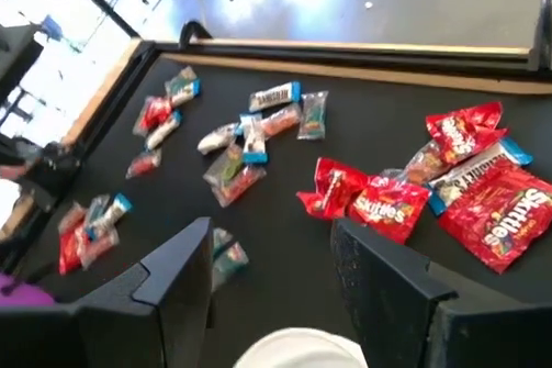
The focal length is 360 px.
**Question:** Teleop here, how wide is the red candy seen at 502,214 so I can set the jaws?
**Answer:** ~8.2 centimeters

